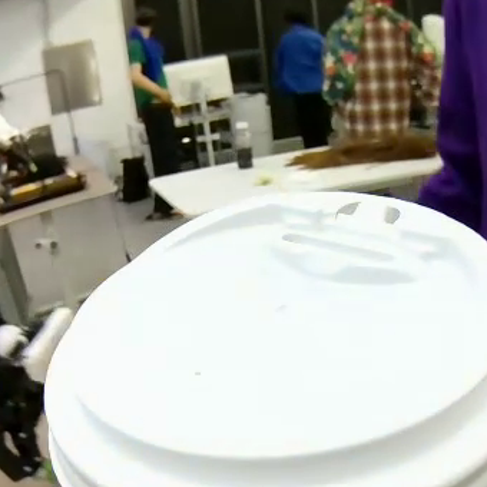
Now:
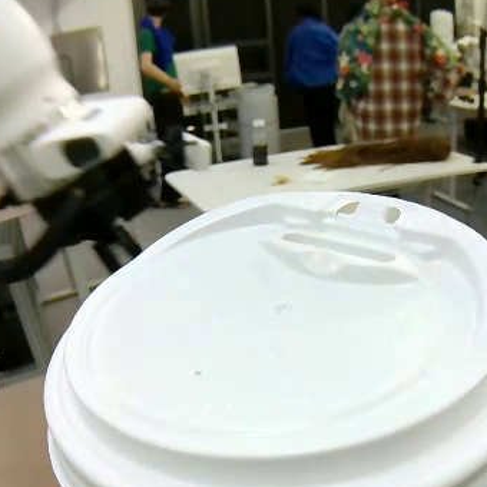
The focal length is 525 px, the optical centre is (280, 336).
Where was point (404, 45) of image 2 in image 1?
[390, 43]
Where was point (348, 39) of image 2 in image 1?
[333, 39]
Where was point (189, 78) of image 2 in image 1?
[180, 88]
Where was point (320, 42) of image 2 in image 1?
[309, 48]
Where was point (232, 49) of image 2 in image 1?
[223, 59]
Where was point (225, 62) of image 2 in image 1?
[216, 72]
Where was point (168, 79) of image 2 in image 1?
[158, 90]
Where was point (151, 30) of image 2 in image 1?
[139, 41]
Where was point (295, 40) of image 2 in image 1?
[285, 48]
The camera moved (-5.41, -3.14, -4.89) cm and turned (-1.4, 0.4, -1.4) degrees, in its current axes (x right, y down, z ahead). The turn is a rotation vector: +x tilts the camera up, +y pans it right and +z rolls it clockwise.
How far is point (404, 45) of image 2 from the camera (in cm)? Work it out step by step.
In image 1: (390, 43)
Lens distortion: too large to triangulate
Depth by eye ~ 217.3 cm
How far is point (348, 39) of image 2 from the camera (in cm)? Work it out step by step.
In image 1: (333, 39)
Lens distortion: too large to triangulate
Depth by eye ~ 224.5 cm
